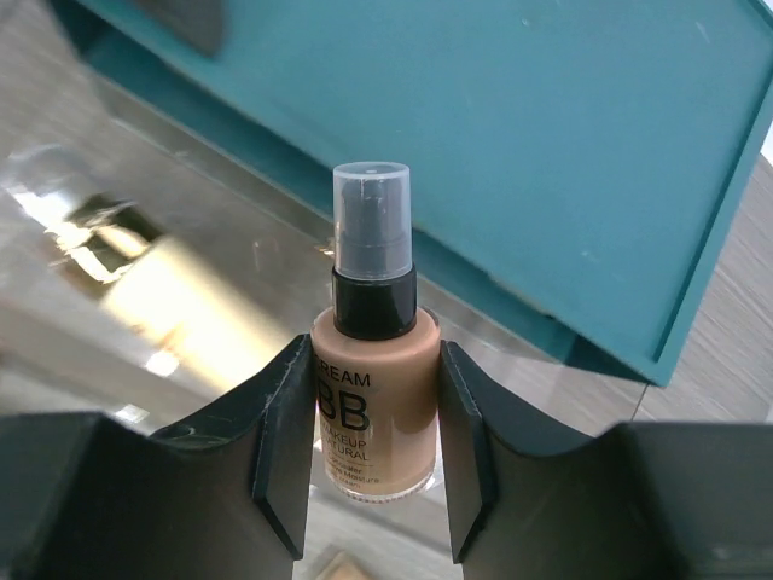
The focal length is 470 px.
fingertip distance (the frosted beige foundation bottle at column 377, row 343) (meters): 0.032
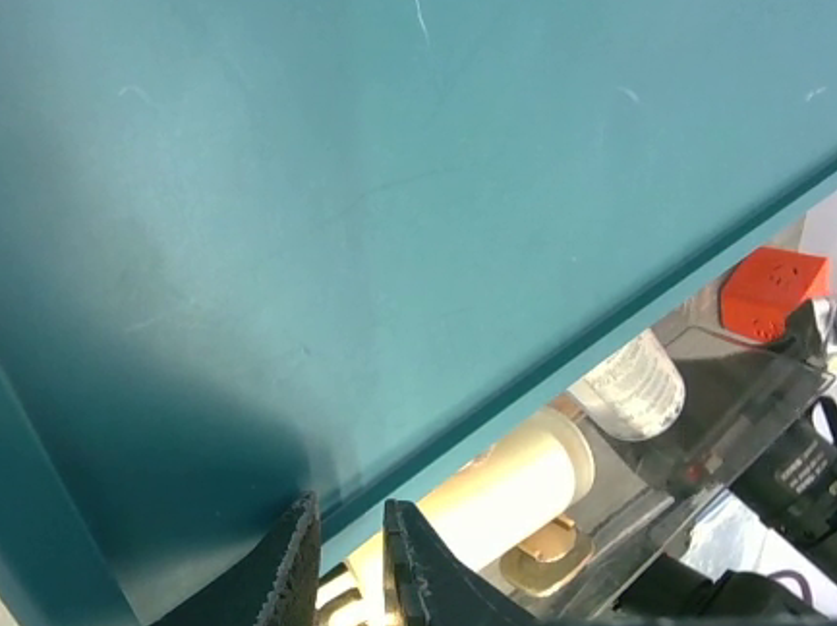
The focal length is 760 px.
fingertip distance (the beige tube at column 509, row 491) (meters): 0.133
